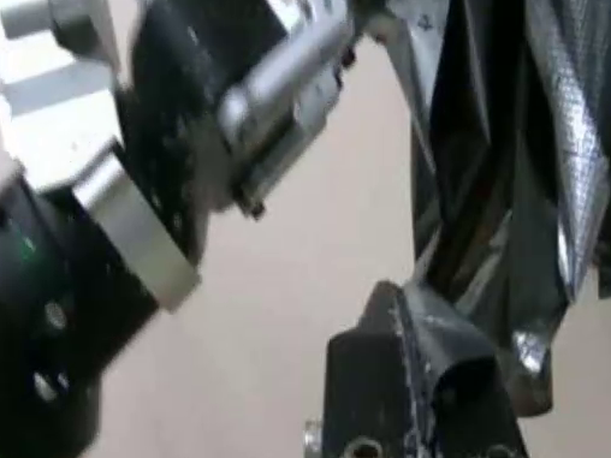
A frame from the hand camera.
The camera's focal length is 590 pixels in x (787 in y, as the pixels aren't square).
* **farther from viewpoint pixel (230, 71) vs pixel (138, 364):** pixel (138, 364)
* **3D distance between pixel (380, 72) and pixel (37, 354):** 37cm
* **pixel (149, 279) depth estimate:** 15cm
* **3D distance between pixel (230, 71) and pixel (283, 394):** 65cm
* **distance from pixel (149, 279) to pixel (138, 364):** 90cm
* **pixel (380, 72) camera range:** 47cm
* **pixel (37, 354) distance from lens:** 15cm
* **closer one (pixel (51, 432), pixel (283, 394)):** pixel (51, 432)
